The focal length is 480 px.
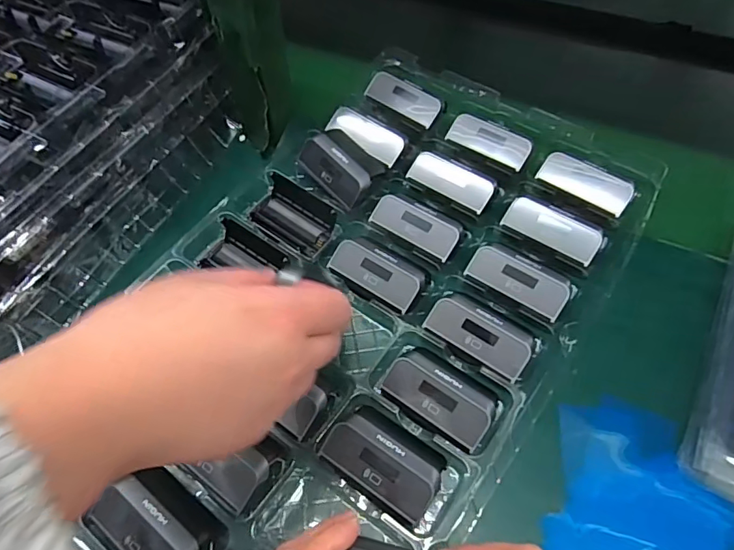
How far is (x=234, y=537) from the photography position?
0.286 m

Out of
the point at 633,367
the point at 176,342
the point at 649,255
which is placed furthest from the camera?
the point at 649,255

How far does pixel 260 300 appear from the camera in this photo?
20.2 cm

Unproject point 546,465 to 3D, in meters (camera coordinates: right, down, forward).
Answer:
(0.118, 0.126, 0.317)

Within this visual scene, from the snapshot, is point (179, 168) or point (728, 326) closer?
point (728, 326)

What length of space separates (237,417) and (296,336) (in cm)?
4.2

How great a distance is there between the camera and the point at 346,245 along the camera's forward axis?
0.386 m

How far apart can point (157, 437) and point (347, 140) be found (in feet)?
1.059

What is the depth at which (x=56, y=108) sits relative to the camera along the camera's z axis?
1.077ft

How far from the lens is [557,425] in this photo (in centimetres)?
33.1

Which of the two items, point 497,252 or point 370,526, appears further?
point 497,252

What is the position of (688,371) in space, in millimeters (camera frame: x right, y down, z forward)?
(223, 68, 343)

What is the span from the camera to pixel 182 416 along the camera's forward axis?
0.594ft

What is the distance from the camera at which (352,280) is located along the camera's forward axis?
37.8 cm

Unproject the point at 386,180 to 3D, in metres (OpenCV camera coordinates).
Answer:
(0.016, -0.083, 0.432)

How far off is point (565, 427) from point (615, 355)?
0.227 ft

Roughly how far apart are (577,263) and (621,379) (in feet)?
0.304

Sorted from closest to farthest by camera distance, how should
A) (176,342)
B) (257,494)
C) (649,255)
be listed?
1. (176,342)
2. (257,494)
3. (649,255)

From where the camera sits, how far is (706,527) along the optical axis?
0.955ft

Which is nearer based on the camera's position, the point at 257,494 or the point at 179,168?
the point at 257,494

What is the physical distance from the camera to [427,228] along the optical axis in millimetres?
396

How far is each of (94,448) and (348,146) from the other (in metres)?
0.333

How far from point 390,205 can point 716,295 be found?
0.260 metres
